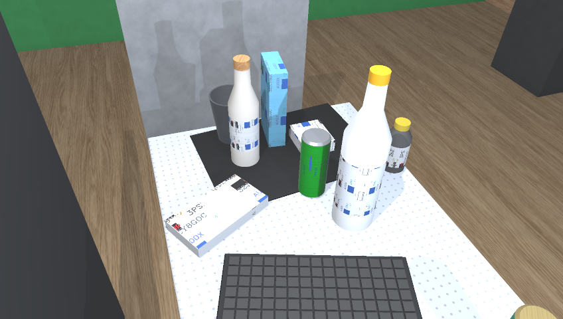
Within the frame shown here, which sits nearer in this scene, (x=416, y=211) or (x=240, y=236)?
(x=240, y=236)

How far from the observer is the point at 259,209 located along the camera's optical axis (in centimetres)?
77.8

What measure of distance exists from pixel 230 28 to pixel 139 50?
260 mm

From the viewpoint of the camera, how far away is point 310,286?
647 millimetres

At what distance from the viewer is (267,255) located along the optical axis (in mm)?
693

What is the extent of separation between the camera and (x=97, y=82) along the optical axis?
244.4 centimetres

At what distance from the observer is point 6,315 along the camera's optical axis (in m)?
0.493

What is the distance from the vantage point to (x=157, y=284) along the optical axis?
1432 mm

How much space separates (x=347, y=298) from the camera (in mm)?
633

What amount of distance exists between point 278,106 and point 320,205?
0.722 feet

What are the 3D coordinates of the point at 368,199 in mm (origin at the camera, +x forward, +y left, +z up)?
(704, -145, -66)

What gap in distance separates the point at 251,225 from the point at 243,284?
0.438 ft

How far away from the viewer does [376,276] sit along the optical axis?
0.664m

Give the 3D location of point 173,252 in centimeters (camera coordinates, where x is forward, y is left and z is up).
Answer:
(70.9, 18.2, -15.7)

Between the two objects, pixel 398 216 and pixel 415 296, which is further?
pixel 398 216

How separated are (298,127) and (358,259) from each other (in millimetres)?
357
